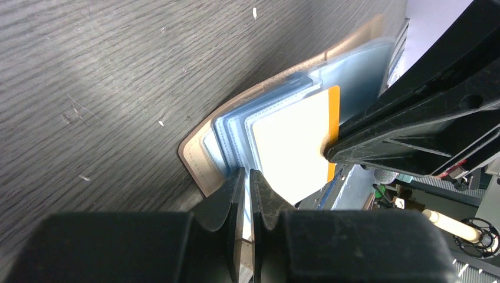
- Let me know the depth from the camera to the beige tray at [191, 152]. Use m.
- 0.121 m
